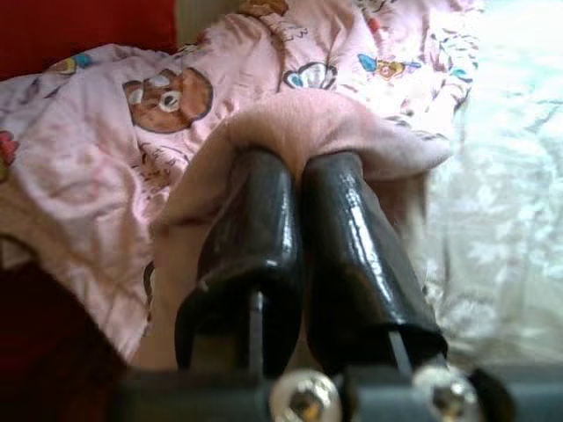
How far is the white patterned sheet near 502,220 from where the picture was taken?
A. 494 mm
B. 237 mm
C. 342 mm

A

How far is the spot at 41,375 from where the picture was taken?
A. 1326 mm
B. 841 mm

B

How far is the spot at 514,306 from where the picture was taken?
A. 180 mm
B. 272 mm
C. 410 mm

C

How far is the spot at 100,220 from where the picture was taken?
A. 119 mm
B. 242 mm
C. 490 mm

C

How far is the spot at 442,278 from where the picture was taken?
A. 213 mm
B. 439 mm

B

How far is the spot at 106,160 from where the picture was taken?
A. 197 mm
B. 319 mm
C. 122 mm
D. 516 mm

D

